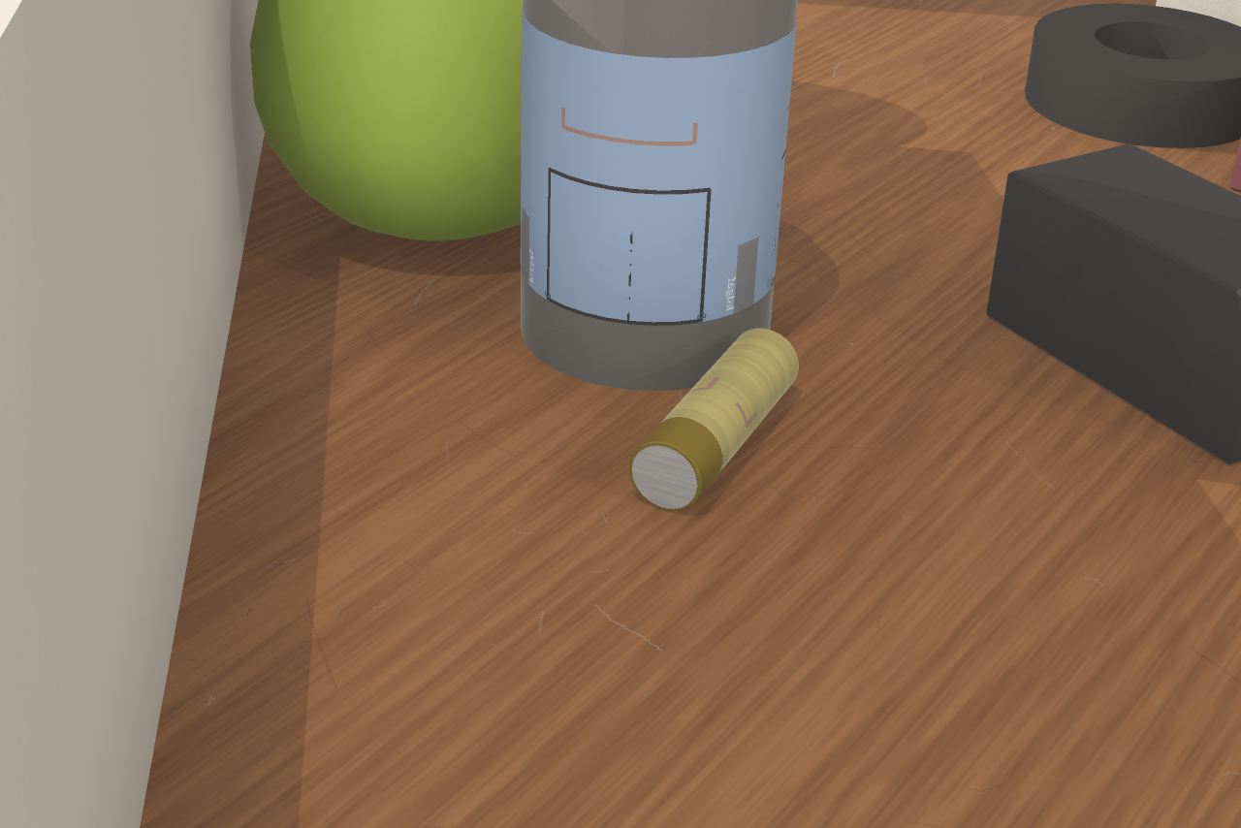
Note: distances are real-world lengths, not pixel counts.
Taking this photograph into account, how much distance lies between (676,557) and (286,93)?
14.3cm

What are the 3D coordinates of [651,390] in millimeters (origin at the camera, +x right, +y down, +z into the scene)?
(6, -5, 365)

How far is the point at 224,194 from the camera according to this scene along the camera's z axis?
378mm

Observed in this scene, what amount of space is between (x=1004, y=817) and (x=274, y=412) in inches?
6.49

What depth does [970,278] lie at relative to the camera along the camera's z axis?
0.414 meters

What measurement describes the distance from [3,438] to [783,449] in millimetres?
192

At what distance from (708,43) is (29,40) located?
0.520 feet

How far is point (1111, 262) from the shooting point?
36.0cm

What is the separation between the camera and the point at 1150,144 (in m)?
0.487

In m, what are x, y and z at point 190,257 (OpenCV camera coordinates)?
(-0.077, -0.028, 0.322)

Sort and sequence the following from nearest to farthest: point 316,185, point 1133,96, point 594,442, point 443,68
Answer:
point 594,442 < point 443,68 < point 316,185 < point 1133,96

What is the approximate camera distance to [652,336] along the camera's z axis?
14.11 inches

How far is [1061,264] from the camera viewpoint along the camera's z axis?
0.373 meters

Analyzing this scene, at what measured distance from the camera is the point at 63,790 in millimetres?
203

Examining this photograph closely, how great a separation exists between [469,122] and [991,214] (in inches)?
5.57

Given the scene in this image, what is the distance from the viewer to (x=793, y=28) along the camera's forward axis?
0.345 m

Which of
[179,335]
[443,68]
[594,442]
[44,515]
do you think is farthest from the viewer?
[443,68]

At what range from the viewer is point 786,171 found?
0.465 metres

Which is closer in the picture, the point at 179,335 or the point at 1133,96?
the point at 179,335

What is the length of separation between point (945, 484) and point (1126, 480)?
0.115 feet

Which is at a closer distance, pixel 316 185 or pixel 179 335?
pixel 179 335

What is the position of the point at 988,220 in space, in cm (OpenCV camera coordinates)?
(9.1, -4.8, 44.2)

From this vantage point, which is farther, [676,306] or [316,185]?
[316,185]
